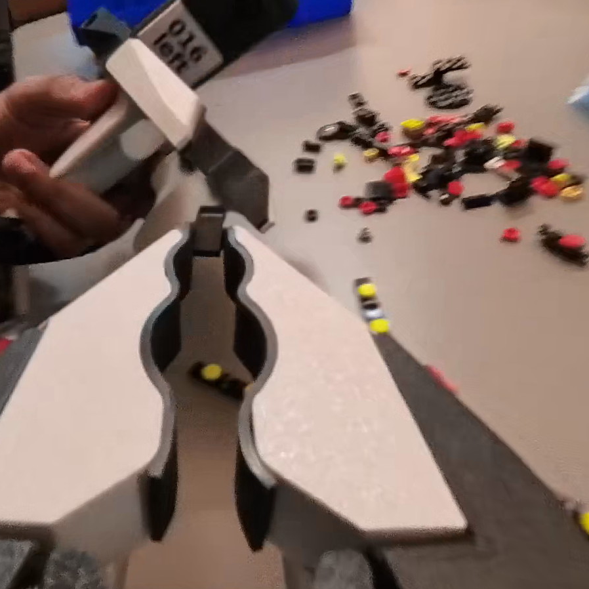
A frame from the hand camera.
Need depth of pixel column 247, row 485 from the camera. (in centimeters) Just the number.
7.5
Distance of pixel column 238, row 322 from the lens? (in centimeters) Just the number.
10.8
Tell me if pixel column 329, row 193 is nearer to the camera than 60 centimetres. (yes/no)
yes
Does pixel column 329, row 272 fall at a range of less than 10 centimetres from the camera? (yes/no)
no
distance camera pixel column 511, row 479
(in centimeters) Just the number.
7.6
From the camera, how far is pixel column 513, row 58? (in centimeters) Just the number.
44.1
